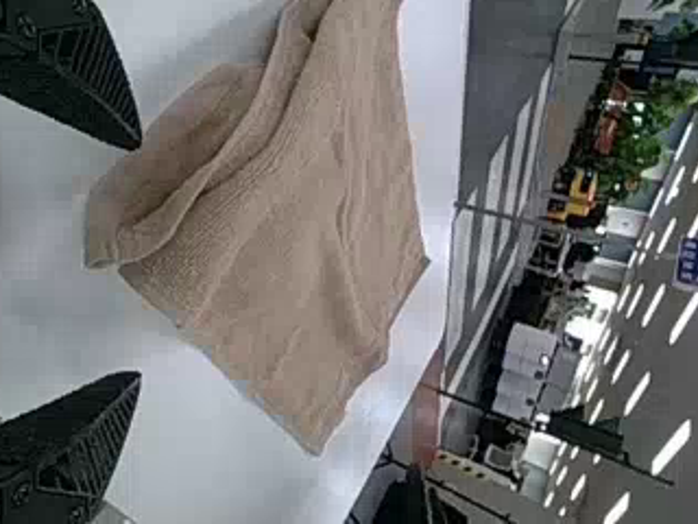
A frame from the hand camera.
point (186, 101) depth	25.1 centimetres
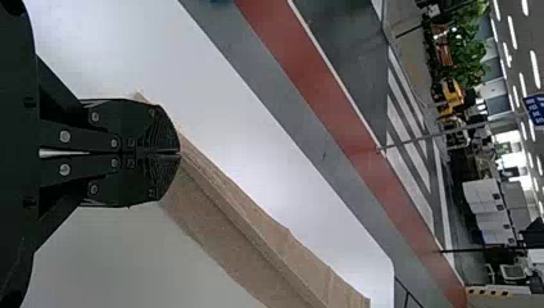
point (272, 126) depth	64.6 centimetres
